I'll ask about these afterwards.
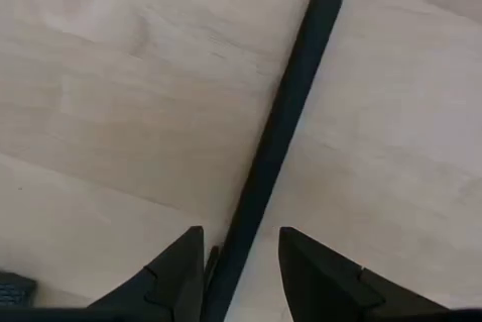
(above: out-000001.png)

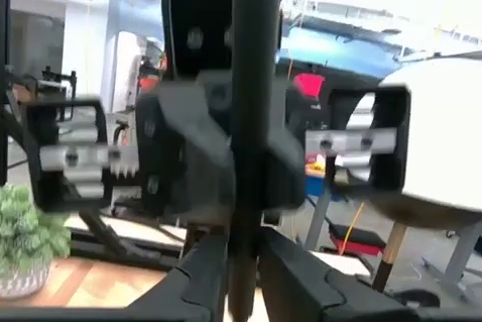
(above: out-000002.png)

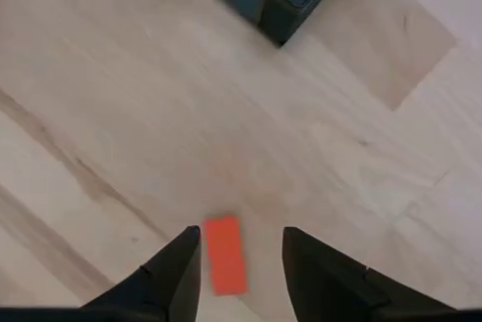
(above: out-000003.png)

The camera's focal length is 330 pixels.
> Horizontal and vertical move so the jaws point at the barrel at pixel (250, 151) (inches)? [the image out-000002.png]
Right by 0.1 inches; up by 1.2 inches.
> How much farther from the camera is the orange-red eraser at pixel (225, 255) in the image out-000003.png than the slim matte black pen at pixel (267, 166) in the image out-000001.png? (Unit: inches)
3.0 inches.
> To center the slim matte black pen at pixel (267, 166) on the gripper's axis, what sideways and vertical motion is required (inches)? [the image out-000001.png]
Right by 0.4 inches; up by 0.8 inches.
